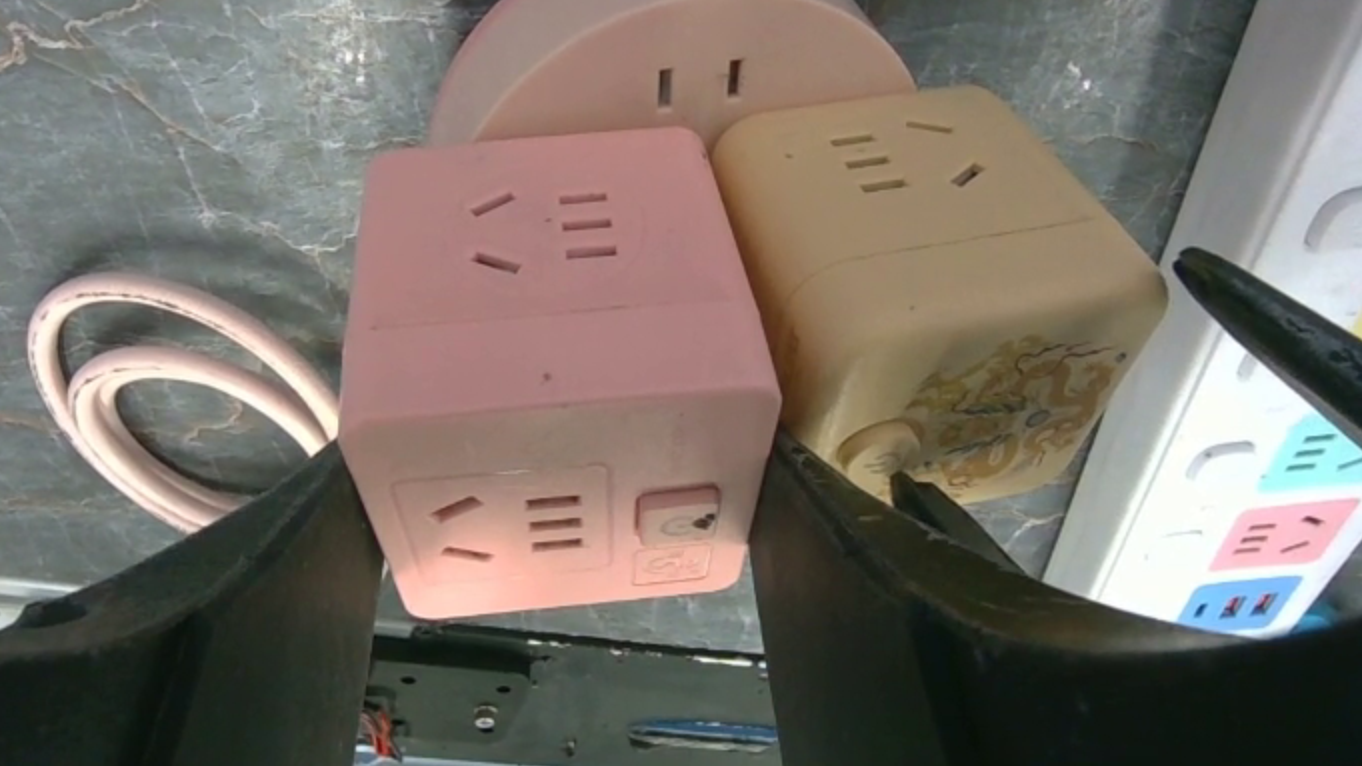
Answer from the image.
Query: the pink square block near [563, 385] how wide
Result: The pink square block near [563, 385] is approximately 57 millimetres in width.
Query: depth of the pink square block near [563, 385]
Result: Relative to the camera, the pink square block near [563, 385] sits at a depth of 113 millimetres.
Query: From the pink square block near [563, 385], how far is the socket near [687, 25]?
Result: The direct distance between the pink square block near [563, 385] and the socket near [687, 25] works out to 70 millimetres.
